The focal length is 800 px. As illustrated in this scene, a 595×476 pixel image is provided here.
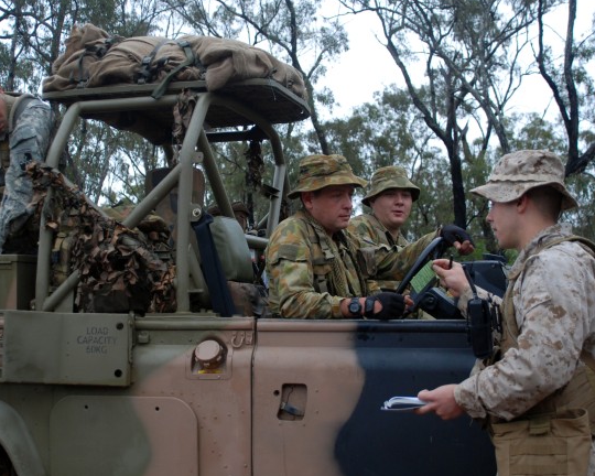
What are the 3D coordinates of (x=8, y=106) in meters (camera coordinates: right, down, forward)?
(-1.51, -0.69, 4.16)

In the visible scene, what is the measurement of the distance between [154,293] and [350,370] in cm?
98

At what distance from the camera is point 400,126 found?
28370 mm

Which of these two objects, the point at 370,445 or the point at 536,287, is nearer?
the point at 536,287

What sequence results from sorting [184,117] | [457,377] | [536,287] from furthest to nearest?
[184,117] > [457,377] > [536,287]

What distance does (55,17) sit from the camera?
61.8 feet

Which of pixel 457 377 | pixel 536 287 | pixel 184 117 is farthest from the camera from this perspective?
pixel 184 117

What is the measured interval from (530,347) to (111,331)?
5.77 feet

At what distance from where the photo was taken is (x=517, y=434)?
95.1 inches

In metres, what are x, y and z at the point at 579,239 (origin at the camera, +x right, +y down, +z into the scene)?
(0.87, 0.01, 2.52)

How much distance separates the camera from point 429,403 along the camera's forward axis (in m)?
2.48

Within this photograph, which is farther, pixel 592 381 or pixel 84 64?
pixel 84 64

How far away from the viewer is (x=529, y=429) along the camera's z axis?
2.40m

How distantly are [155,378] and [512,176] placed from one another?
1633 millimetres

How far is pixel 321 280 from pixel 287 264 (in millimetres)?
280

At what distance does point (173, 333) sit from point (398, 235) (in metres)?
2.40

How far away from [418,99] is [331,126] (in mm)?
6574

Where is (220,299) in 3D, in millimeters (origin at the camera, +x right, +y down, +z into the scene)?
(-331, 264, 3464)

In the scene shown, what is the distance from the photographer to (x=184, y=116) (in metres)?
3.65

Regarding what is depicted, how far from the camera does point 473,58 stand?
21.9 m

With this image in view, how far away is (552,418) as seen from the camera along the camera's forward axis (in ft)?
7.84

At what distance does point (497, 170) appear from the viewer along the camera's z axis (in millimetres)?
2709

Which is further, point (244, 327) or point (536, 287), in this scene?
point (244, 327)
